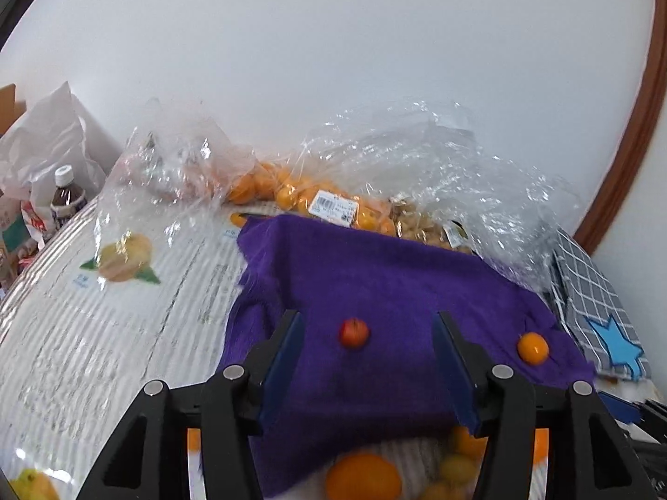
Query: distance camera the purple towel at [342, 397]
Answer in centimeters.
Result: 17.3
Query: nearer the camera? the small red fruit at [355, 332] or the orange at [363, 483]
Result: orange
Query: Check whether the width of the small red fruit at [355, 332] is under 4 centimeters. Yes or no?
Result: yes
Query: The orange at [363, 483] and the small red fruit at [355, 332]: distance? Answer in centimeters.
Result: 11.5
